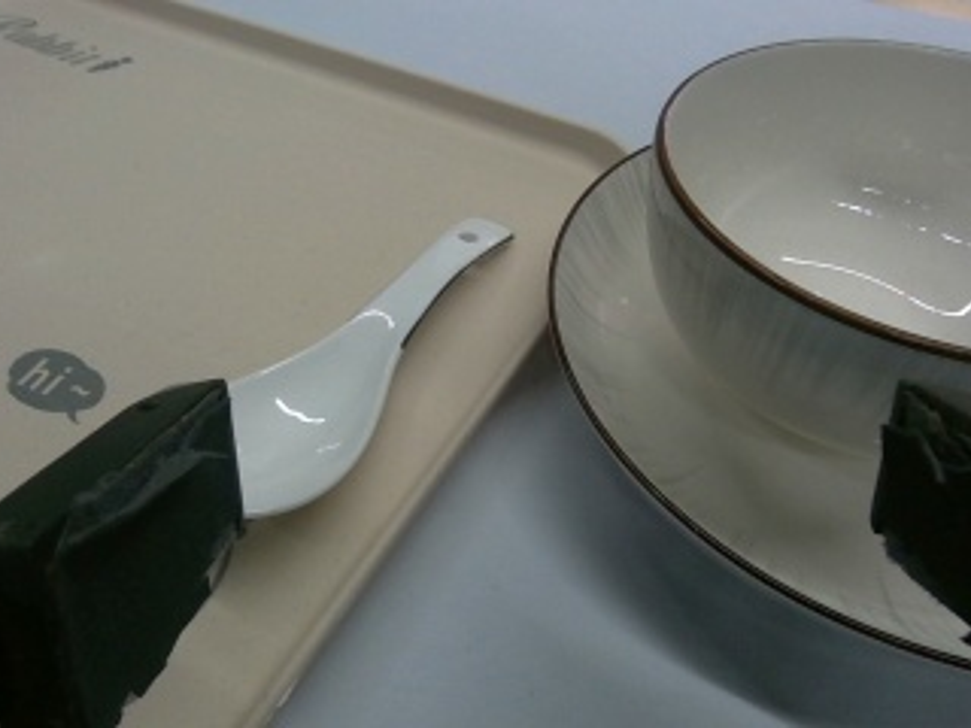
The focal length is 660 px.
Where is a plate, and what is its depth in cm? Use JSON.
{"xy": [772, 492], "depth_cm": 15.7}
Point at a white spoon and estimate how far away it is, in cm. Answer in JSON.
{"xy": [307, 401], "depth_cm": 17.1}
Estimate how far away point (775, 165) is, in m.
0.186
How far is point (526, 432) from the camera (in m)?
0.180
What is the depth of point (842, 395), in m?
0.121
